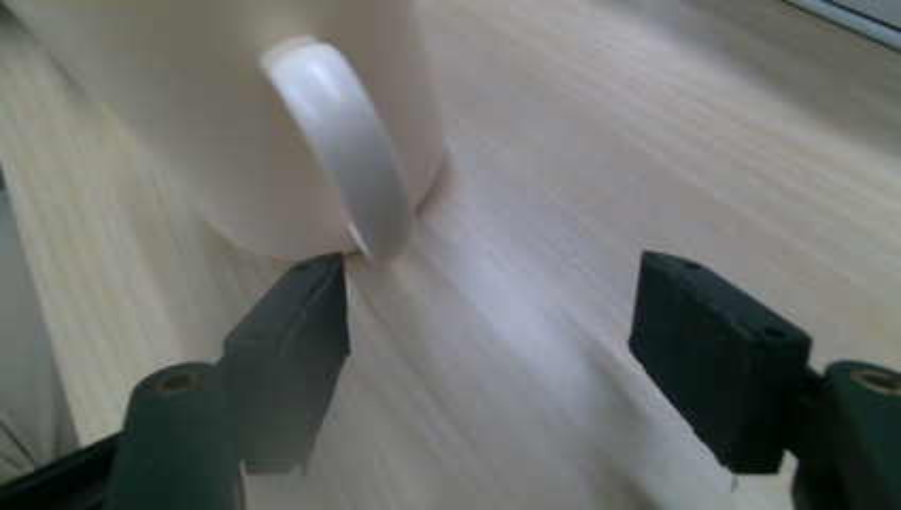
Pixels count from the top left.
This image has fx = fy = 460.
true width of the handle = 14 millimeters
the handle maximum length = 43 millimeters
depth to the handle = 83 millimeters
